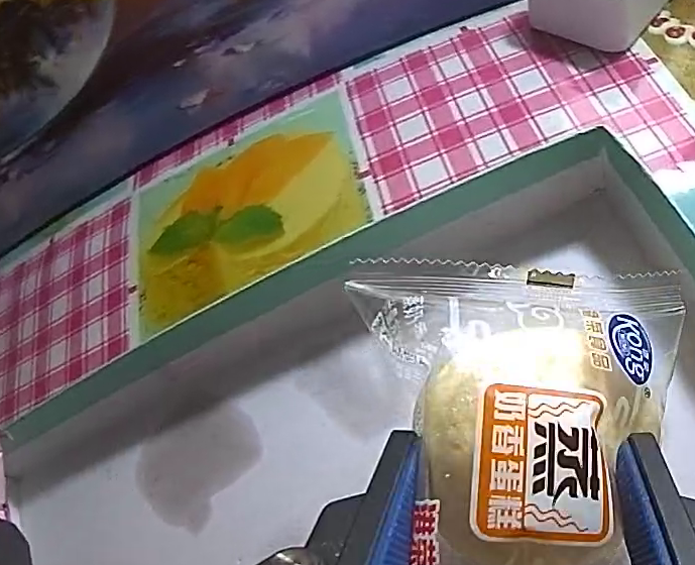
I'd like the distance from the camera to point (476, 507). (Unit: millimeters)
109 millimeters

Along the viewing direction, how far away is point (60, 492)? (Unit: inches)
9.2 inches

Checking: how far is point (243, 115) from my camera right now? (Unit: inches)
11.9 inches

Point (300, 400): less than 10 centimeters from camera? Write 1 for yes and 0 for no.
0

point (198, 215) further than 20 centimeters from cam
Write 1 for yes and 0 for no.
1

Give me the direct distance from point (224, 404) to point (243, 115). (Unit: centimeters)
15.0 centimeters

